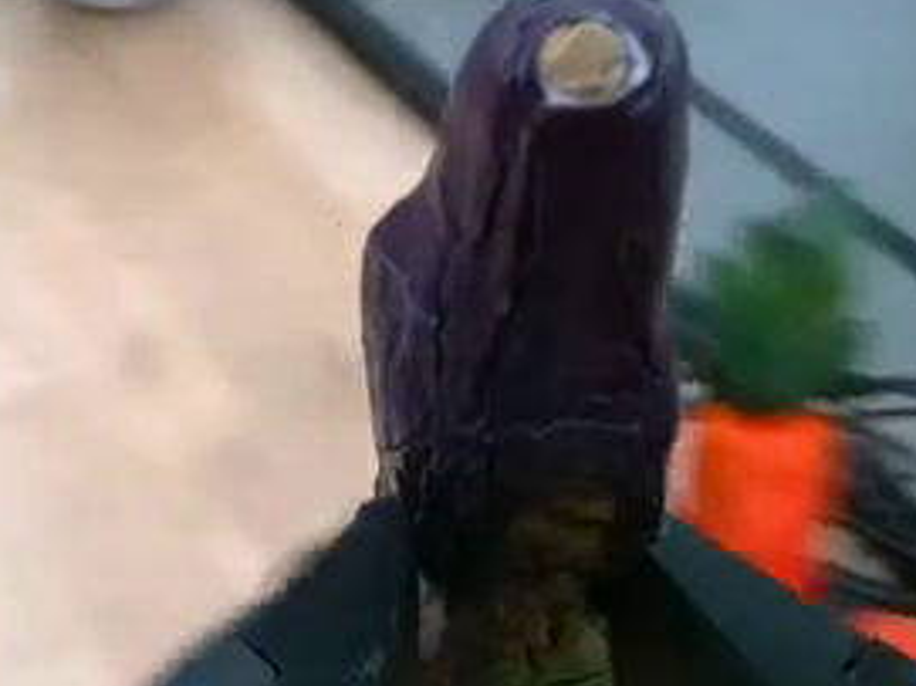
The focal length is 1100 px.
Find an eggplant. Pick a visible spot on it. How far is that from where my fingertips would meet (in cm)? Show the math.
Where the fingertips would meet: pixel (506, 540), depth ≈ 10.9 cm
Eggplant: pixel (518, 248), depth ≈ 7.9 cm
Forward = object depth - fingertip depth = 7.9 - 10.9 = -3.0 cm
Right of the fingertips ≈ -0.2 cm
Down from the fingertips ≈ -2.6 cm
Straight-line distance = √(forward² + right² + down²) = √((-3.0)² + (-0.2)² + (-2.6)²) = 4.0 cm
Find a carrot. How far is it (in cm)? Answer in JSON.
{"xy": [768, 461], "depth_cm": 28.8}
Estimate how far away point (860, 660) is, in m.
0.070
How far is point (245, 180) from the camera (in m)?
0.515
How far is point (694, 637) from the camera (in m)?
0.079
